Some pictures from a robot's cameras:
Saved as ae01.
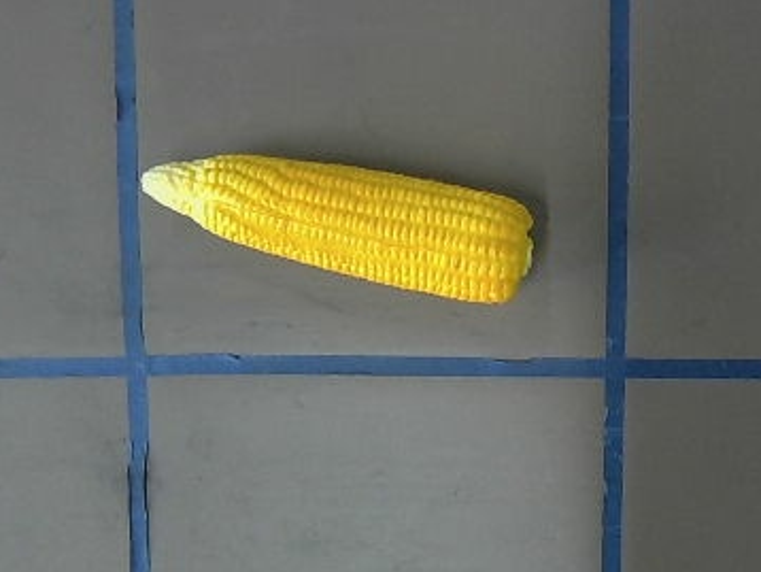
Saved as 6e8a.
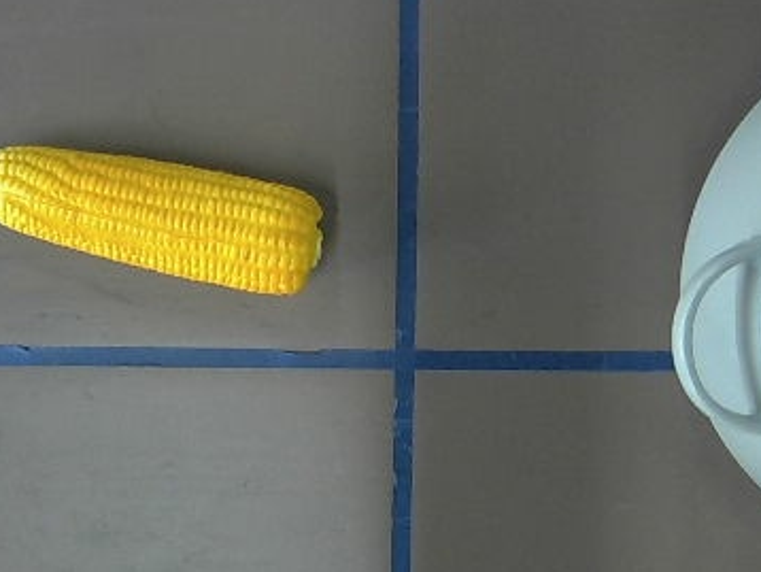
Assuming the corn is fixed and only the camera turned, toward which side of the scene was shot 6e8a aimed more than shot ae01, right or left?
Right.
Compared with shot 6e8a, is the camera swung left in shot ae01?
Yes.
